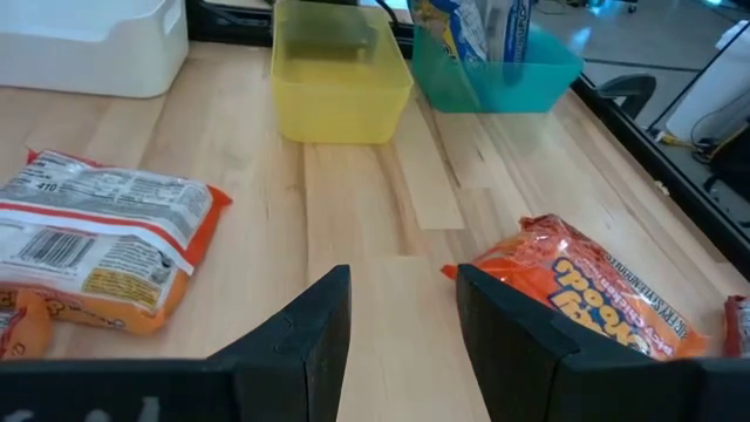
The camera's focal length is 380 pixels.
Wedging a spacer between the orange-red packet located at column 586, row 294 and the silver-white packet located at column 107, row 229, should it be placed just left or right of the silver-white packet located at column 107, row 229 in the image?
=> right
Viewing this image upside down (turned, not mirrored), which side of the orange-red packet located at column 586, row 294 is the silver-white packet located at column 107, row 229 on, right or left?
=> right
